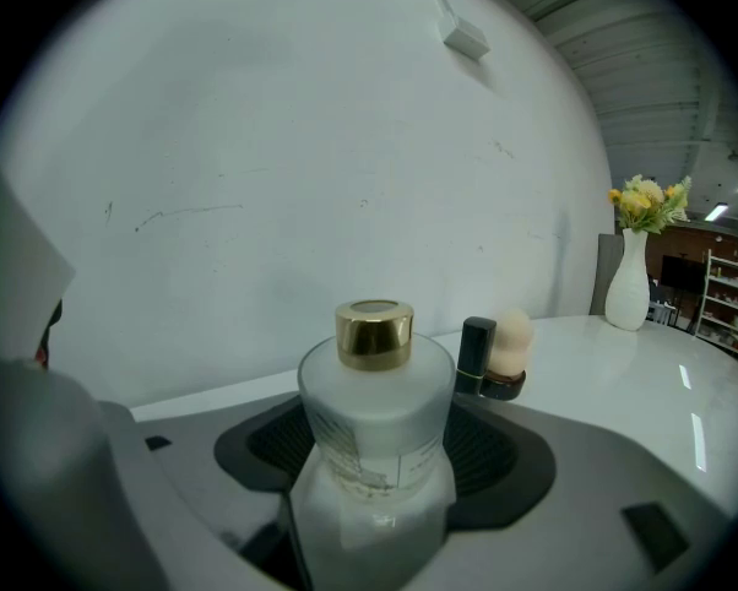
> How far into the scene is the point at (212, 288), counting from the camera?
164 millimetres
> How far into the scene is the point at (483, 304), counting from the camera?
285 millimetres
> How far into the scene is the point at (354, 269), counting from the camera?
207 millimetres
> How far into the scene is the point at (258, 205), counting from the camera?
163 millimetres
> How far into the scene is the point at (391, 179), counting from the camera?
197 millimetres
